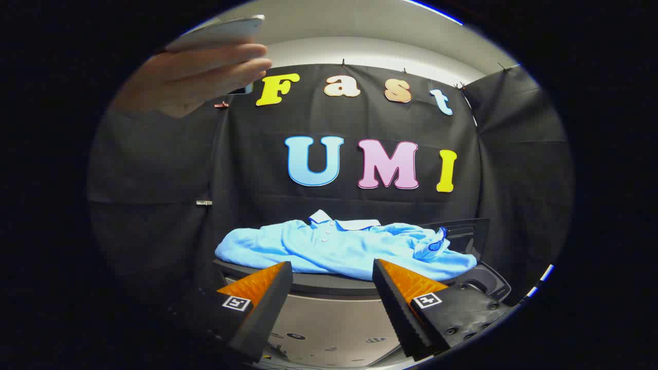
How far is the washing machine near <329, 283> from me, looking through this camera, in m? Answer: Depth: 0.186 m.
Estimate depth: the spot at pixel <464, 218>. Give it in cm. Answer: 90.1 cm or so.
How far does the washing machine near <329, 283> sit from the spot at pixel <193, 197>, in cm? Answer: Best guess: 103.7 cm.
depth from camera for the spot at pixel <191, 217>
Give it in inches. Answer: Roughly 29.6 in from the viewpoint.
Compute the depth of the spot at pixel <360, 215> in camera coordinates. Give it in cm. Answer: It's 93.3 cm away.
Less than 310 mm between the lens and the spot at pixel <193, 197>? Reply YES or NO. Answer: NO.
